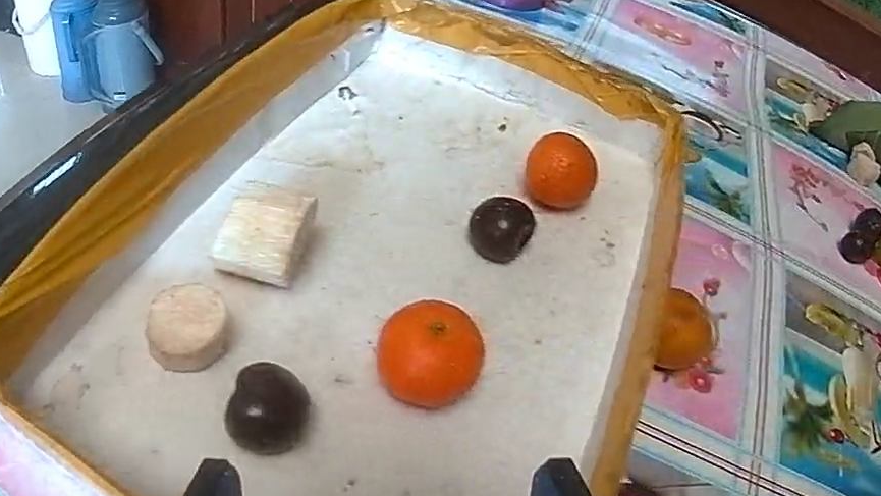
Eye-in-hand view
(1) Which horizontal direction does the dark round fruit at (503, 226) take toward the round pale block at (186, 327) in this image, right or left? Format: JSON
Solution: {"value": "left"}
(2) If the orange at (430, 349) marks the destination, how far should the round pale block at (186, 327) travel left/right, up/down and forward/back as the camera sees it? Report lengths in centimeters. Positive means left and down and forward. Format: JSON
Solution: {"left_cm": -8.0, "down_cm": 0.7, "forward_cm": -0.7}
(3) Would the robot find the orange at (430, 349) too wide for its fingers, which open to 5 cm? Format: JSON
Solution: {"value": false}
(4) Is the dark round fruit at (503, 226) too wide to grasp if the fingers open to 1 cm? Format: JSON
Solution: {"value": true}
